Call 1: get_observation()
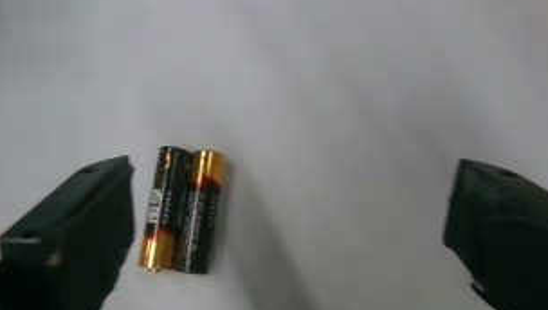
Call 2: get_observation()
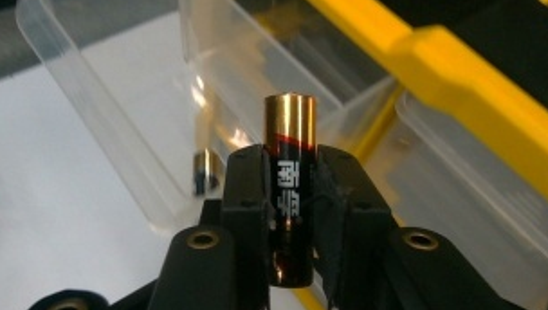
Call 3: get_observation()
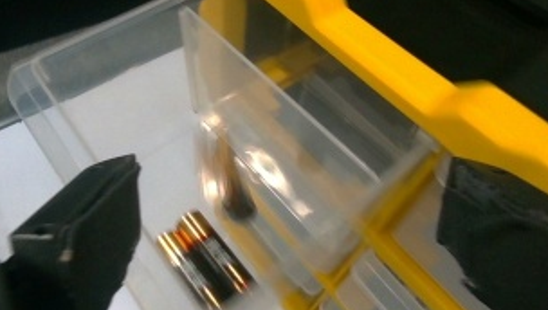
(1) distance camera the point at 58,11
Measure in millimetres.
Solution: ~1167 mm
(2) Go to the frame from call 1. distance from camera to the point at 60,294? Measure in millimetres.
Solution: ~62 mm
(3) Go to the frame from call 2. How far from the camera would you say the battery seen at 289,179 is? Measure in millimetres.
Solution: ~97 mm
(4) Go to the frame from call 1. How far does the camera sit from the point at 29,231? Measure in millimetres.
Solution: ~61 mm
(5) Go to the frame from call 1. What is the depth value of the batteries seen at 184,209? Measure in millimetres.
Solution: ~154 mm
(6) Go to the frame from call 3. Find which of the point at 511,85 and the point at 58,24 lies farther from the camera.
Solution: The point at 58,24
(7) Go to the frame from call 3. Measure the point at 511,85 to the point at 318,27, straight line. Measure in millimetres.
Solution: ~66 mm
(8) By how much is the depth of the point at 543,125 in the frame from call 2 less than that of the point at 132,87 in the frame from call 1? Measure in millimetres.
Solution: 54 mm
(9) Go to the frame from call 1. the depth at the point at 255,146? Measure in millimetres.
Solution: ~175 mm
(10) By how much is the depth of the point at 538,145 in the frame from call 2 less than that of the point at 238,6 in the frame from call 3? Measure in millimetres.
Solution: 74 mm
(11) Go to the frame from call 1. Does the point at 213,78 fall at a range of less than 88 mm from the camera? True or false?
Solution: False
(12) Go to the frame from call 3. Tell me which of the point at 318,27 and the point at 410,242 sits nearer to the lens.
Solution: The point at 318,27
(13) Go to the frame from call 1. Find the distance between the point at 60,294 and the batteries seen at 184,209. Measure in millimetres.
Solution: ~92 mm
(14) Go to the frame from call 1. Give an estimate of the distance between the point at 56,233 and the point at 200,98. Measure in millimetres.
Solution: ~125 mm
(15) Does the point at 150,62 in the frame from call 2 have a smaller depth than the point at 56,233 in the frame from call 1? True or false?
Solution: False
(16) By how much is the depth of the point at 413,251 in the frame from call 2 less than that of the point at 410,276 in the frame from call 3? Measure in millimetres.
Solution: 123 mm
